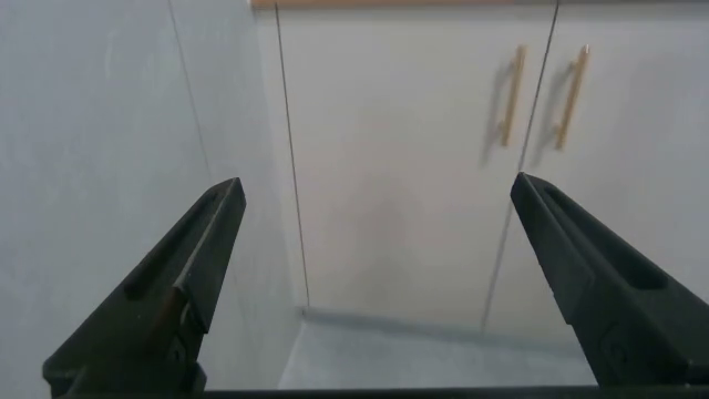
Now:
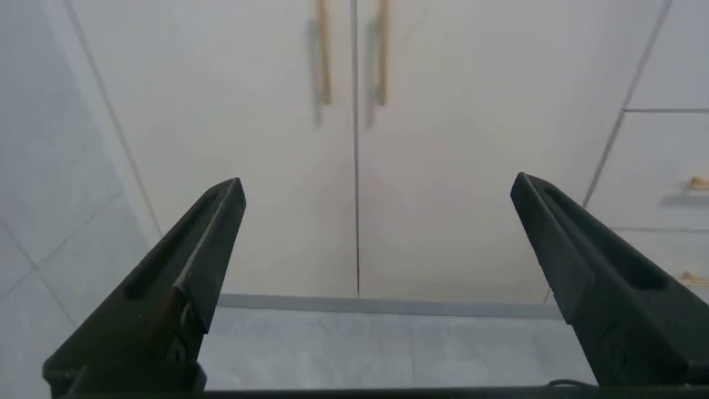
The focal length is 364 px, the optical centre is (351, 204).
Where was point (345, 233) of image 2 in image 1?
[484, 263]
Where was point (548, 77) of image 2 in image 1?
out of view
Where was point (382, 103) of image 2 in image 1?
[558, 147]
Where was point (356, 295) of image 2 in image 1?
[480, 327]
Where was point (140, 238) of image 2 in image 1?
[290, 255]
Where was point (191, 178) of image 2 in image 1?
[351, 204]
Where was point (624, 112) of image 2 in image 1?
out of view
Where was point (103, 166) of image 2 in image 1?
[278, 189]
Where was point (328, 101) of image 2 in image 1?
[504, 143]
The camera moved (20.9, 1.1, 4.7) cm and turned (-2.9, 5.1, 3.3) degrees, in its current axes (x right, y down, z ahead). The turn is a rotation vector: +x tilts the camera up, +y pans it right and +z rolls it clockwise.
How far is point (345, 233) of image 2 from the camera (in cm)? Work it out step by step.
Same point in image 1: (484, 263)
Lens distortion: small
Without the rotation = (484, 263) rotated by (2.9, -5.1, -3.3) degrees = (450, 236)
Parallax in x = 450 - 345 = 105 px
Pixels from centre = 450 - 351 = 99 px
Depth = (focal length * move right - pixels from centre * move ahead) / parallax = (364 * 20.9 - 99 * 4.7) / 105 = (7607.6 - 465.3) / 105 = 7142.3 / 105 = 68.0 cm
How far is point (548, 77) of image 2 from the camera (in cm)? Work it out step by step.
Same point in image 1: out of view, so can't triangulate
Depth: about 50.4 cm
